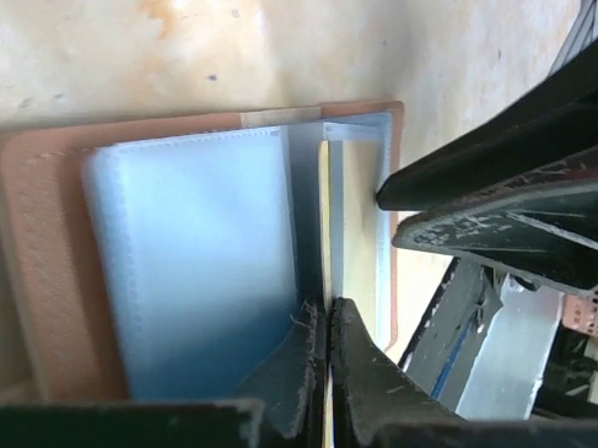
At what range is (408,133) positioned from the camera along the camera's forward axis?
8.86 inches

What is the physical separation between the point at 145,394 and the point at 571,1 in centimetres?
53.7

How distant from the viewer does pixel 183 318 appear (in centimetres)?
10.7

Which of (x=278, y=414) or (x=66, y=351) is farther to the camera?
(x=66, y=351)

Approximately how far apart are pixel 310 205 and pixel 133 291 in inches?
2.07

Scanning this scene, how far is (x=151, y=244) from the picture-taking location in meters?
0.100

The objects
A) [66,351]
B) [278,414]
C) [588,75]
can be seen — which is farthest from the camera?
[588,75]

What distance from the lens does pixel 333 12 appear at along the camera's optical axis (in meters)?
0.162

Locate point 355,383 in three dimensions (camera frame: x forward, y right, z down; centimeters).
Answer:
(8.6, 0.9, 2.6)

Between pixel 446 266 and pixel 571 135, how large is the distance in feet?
0.500

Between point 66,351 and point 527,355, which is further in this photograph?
point 527,355

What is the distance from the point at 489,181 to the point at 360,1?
7.2 cm

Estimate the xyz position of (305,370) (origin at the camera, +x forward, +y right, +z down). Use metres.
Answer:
(0.093, 0.001, 0.026)

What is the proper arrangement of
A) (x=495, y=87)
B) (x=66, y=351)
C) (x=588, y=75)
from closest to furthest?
(x=66, y=351)
(x=588, y=75)
(x=495, y=87)

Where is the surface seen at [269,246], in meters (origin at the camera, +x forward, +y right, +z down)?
(0.127, -0.007, 0.005)

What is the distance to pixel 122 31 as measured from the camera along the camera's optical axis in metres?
0.104

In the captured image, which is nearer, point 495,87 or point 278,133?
point 278,133

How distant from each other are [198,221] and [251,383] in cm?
3.6

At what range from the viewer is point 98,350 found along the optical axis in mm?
99

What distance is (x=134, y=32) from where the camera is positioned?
0.106 m

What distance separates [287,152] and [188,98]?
1.05 inches

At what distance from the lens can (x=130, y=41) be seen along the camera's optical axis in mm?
106

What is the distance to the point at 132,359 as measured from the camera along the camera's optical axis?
100 millimetres
